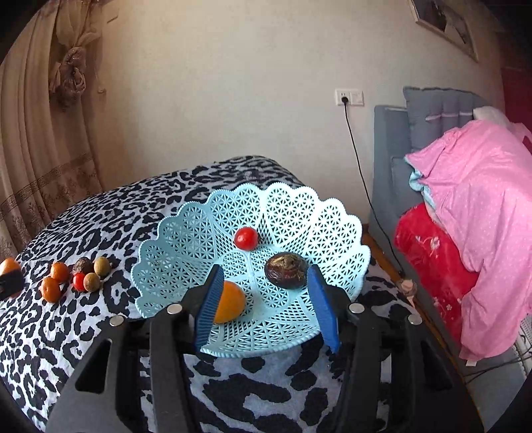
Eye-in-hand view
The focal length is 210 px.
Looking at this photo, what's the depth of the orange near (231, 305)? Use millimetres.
Depth: 152mm.
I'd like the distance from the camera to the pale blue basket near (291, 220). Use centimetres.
25.1cm from the camera.
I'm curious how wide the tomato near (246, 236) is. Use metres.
0.028m
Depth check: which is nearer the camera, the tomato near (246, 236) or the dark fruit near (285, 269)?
The dark fruit, by the look of it.
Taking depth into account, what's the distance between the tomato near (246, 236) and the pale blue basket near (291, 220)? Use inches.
Around 2.3in, point to point.
